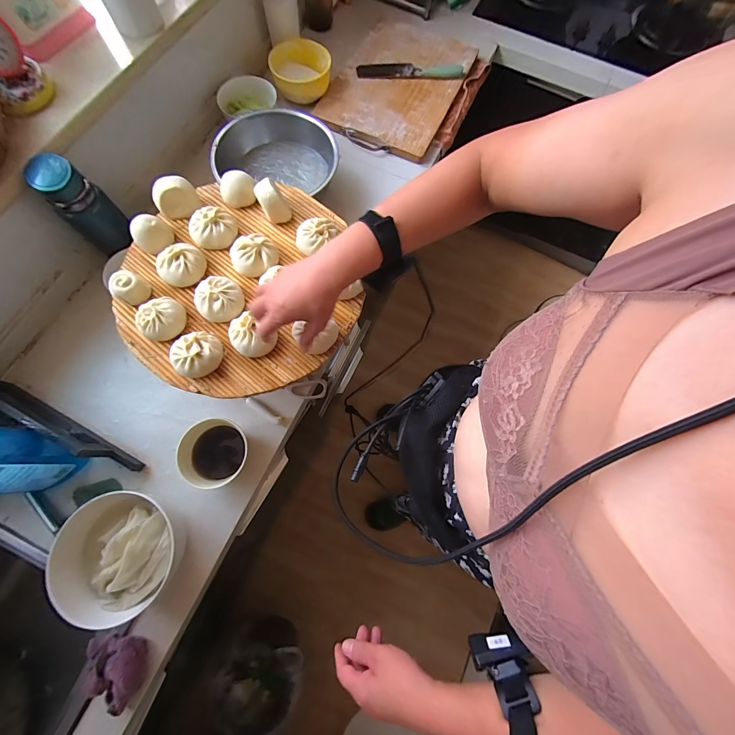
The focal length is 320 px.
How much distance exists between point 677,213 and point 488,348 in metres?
1.476

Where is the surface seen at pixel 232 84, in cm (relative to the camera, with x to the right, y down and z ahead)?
(-30.5, -64.1, 72.9)

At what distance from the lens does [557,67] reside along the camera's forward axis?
0.948 meters

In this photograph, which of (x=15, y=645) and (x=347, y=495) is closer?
(x=15, y=645)

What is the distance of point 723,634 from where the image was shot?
0.424 feet

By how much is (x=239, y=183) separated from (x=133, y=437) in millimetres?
496

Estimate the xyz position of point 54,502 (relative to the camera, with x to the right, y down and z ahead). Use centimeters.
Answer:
(-53.3, 23.0, 54.8)

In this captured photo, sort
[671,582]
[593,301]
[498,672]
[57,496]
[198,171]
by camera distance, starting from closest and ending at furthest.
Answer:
[671,582]
[593,301]
[498,672]
[57,496]
[198,171]

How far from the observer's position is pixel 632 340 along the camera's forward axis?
6.86 inches

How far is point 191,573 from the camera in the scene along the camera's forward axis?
1.777 feet

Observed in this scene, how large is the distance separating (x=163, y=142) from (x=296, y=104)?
344 millimetres

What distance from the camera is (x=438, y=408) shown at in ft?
1.393

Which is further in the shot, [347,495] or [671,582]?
[347,495]

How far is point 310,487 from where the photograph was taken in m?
1.248

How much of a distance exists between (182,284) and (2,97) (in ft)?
1.266

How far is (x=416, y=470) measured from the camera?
0.451 metres

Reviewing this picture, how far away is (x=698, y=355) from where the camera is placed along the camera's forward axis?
0.486 feet

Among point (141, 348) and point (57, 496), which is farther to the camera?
point (57, 496)

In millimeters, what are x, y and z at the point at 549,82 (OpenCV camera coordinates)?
(565, -881, 994)

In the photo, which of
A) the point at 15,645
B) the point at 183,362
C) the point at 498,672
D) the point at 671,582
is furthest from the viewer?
the point at 15,645

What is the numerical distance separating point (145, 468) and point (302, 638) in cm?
91.9

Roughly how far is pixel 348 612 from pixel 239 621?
0.376 m

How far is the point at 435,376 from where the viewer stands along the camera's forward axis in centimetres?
45.7
